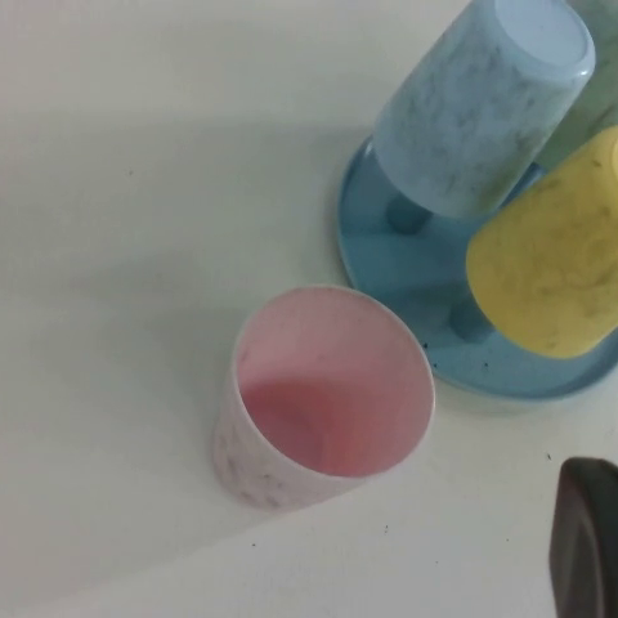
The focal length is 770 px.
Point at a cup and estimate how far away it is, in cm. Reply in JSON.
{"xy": [330, 399], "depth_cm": 35.6}
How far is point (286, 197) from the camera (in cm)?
45.0
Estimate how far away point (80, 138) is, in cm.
42.7
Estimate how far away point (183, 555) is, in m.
0.333
